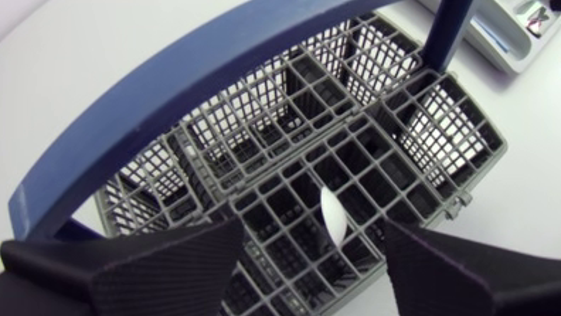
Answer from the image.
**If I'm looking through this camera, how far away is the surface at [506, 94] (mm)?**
Around 309 millimeters.

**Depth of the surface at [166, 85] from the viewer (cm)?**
It's about 7.5 centimeters away.

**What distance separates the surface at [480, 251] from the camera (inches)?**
2.2 inches, roughly.

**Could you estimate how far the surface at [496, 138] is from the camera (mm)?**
162 millimeters or so.

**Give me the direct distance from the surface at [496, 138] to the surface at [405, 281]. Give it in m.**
They're about 0.135 meters apart.

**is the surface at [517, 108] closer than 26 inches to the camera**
yep

